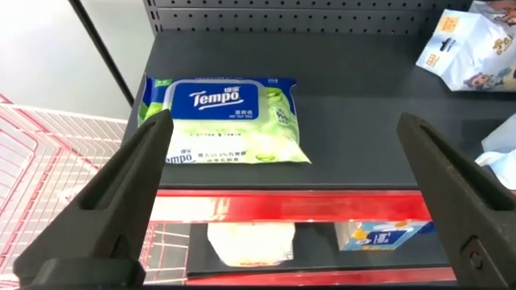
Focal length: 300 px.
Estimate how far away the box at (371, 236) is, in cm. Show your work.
True size ≈ 14.9 cm
Edge pixels: (337, 236), (412, 236)
Size in pixels = 412 - 337 = 75 px
Distance = focal length · true size / size in pixels = 300 · 14.9 / 75 = 59.6 cm
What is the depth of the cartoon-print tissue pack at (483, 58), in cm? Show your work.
True size ≈ 11.6 cm
Edge pixels: (483, 2), (483, 90)
Size in pixels = 90 - 2 = 88 px
Distance = focal length · true size / size in pixels = 300 · 11.6 / 88 = 39.5 cm
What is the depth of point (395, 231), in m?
0.568
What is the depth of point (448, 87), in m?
0.429
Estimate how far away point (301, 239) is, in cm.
67.0
